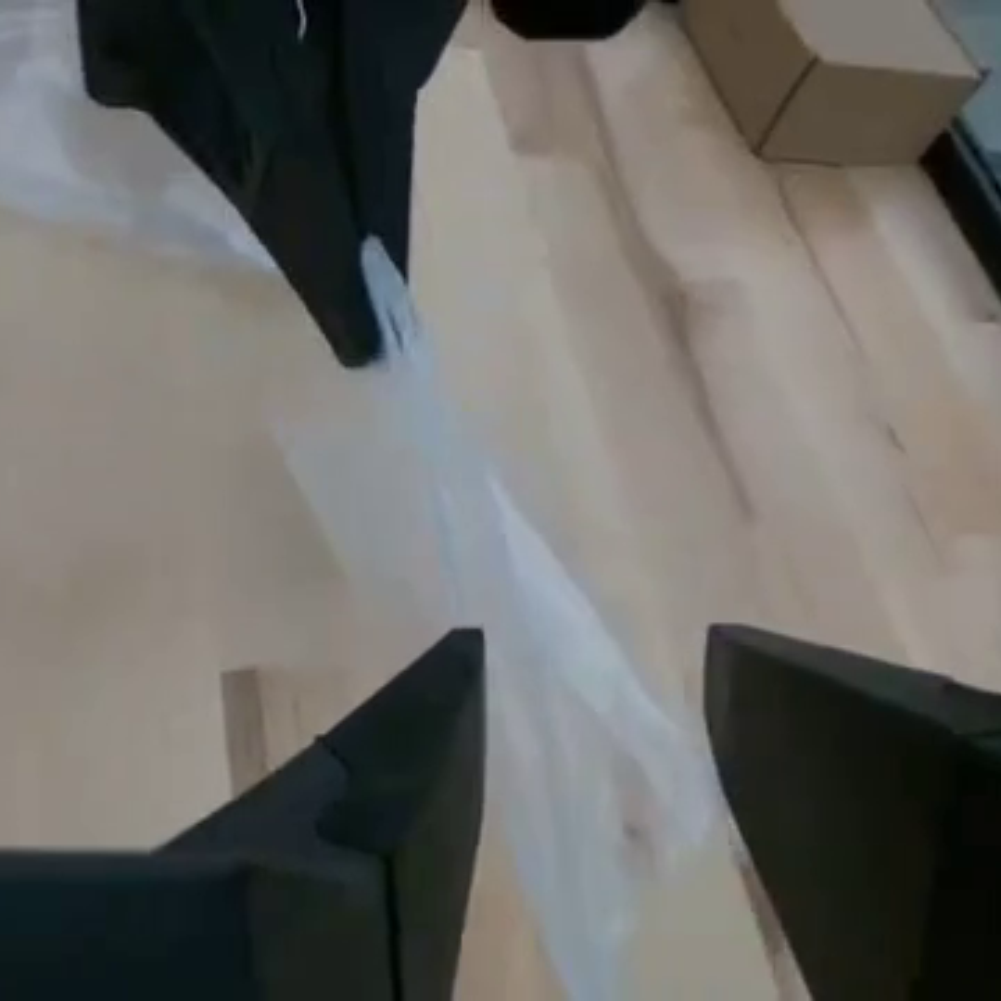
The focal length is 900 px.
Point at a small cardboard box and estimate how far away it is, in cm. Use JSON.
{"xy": [849, 79], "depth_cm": 39.3}
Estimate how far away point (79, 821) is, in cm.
20.9
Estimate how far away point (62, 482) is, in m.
0.248
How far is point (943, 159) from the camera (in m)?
0.446
